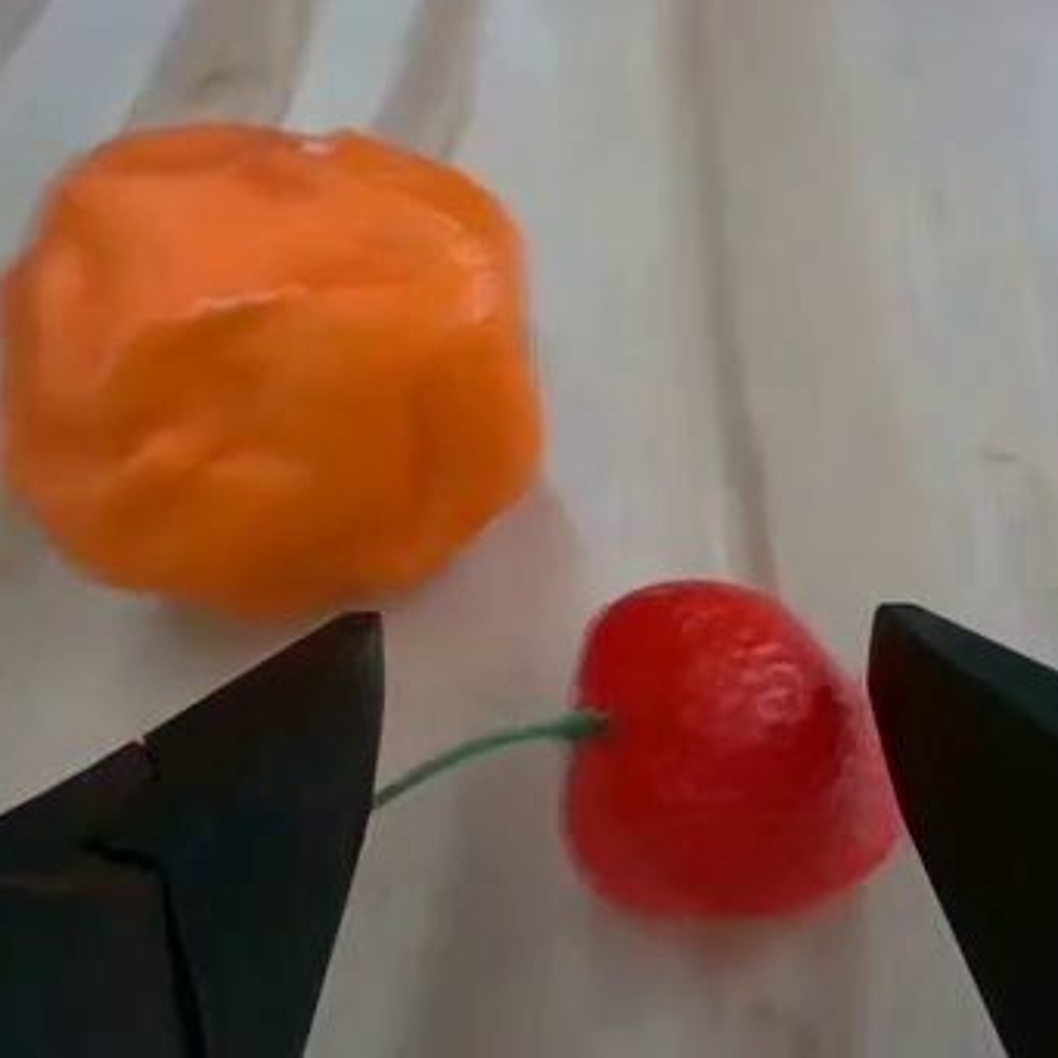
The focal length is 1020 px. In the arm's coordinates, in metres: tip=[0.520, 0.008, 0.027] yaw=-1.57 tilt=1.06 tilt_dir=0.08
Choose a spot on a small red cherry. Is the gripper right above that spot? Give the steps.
Small red cherry: at (721, 755)
Where the gripper would land: (654, 691)
Offset right in the image: about 0.007 m
Offset up in the image: about -0.007 m
Image right, in the arm's axes = (cos(yaw), sin(yaw)) = (cos(-1.57), sin(-1.57)) = (0.001, -1.000)
Image up, in the arm's axes = (-sin(yaw), cos(yaw)) = (1.000, 0.001)
Move = offset right * image right + offset up * image up = 0.007 * (0.001, -1.000) + (-0.007) * (1.000, 0.001) = (-0.007, -0.007) m
Target = tip + move = (0.520, 0.008) + (-0.007, -0.007) = (0.513, 0.001) m
Length of the move = sqrt((-0.007)^2 + (-0.007)^2) = 0.010 m
Lined up (within 0.02 m)? 0.010 < 0.02, so yes
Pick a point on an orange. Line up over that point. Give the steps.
Orange: at (265, 361)
Where the gripper would land: (654, 691)
Offset right in the image: about -0.040 m
Offset up in the image: about 0.030 m
Image right, in the arm's axes = (cos(yaw), sin(yaw)) = (cos(-1.57), sin(-1.57)) = (0.001, -1.000)
Image up, in the arm's axes = (-sin(yaw), cos(yaw)) = (1.000, 0.001)
Move = offset right * image right + offset up * image up = -0.040 * (0.001, -1.000) + 0.030 * (1.000, 0.001) = (0.030, 0.040) m
Target = tip + move = (0.520, 0.008) + (0.030, 0.040) = (0.550, 0.048) m
Length of the move = sqrt(0.030^2 + 0.040^2) = 0.050 m
Lined up before moving (within 0.02 m)? 0.050 >= 0.02, so no
